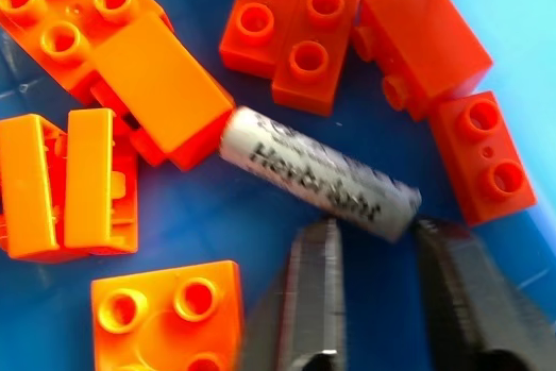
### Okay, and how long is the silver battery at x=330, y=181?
about 46 mm

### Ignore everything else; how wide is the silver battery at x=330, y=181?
about 13 mm

